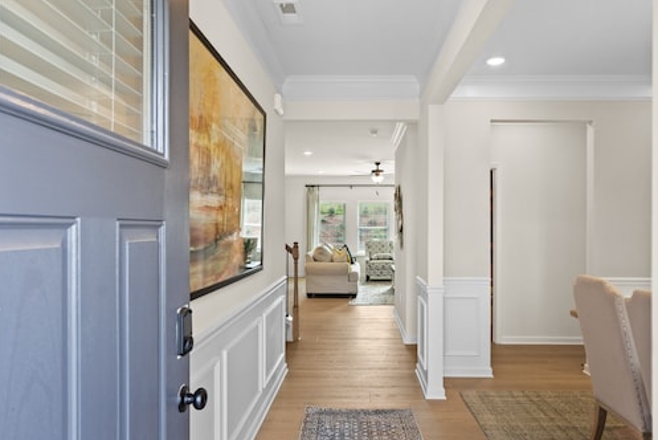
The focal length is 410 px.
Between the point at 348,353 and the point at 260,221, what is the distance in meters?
2.12

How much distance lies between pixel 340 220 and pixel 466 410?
323 inches

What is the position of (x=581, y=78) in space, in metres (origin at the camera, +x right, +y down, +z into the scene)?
(2.27, -1.26, 3.65)

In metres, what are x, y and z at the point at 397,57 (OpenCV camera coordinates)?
(0.54, -1.25, 3.21)

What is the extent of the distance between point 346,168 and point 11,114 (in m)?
9.16

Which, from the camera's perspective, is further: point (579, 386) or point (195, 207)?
point (579, 386)

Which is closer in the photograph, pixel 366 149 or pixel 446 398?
pixel 446 398

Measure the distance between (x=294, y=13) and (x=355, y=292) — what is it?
574 centimetres

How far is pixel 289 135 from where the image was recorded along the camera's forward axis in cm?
608

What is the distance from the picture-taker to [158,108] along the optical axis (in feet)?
2.96

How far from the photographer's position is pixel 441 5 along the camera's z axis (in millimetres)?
2393

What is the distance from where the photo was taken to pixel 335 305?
691cm

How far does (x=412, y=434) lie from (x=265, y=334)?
3.82 ft

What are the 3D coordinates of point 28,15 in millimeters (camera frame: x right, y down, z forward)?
(-437, -297, 630)

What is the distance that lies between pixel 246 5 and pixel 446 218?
7.65 feet

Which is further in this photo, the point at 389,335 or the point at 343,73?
the point at 389,335

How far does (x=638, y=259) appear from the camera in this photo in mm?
3705

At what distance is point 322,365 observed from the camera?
3.93m

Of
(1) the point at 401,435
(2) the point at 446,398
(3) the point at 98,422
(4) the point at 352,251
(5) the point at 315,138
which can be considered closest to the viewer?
(3) the point at 98,422

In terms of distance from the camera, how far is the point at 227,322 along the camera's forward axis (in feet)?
6.60

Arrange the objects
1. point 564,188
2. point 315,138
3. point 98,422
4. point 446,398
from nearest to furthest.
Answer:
point 98,422 < point 446,398 < point 564,188 < point 315,138

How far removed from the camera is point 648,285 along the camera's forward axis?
3.63 meters

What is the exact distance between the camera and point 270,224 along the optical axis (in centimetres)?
327
